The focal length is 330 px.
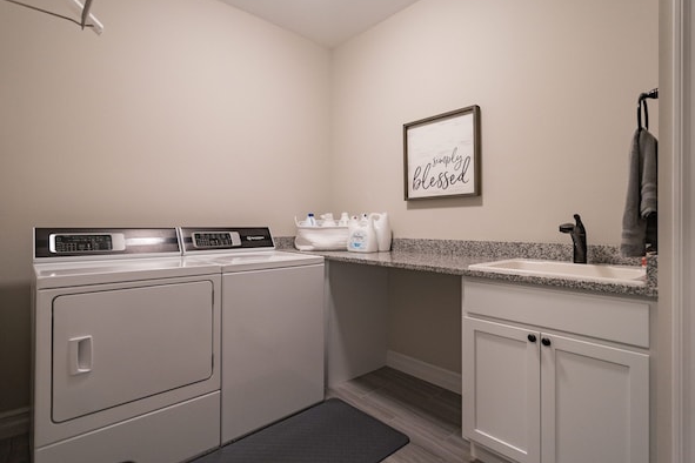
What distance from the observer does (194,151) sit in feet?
7.40

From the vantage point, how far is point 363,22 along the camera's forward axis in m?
2.63

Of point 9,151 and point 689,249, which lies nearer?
point 689,249

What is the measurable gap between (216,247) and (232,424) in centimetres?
102

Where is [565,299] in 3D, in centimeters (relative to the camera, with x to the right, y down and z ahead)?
(79, 24, 124)

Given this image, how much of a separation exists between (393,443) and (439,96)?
2072 millimetres

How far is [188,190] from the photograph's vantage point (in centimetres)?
223

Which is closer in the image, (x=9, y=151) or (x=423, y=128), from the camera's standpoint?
(x=9, y=151)

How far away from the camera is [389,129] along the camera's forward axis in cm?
256

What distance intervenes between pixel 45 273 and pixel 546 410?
6.68 feet

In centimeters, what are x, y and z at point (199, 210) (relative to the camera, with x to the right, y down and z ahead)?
(-102, -14, 228)

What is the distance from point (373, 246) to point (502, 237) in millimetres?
831

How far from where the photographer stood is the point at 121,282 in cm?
135

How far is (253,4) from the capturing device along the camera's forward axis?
2400 mm

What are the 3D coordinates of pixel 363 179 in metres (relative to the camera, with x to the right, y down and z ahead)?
(0.13, -0.44, 2.77)

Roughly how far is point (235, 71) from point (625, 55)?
231 cm

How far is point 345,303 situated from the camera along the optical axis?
7.59 ft

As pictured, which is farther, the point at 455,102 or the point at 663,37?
the point at 455,102

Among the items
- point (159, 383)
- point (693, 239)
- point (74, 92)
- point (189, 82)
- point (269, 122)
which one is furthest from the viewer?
point (269, 122)

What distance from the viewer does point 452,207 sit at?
222 centimetres

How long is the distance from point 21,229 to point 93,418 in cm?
108

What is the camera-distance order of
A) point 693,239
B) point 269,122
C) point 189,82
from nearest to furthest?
1. point 693,239
2. point 189,82
3. point 269,122

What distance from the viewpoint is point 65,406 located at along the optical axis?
48.6 inches
